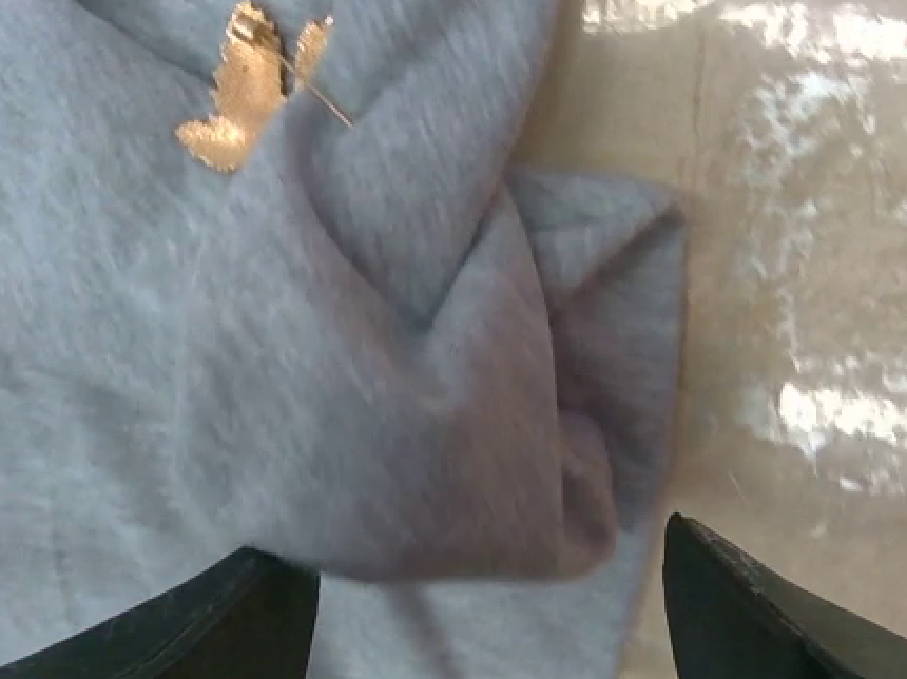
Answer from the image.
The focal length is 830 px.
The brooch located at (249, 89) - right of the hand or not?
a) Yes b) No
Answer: b
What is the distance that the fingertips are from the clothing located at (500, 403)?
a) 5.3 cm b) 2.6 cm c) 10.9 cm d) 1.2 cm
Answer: b
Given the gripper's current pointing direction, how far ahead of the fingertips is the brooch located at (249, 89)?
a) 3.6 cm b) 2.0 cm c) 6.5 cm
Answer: c
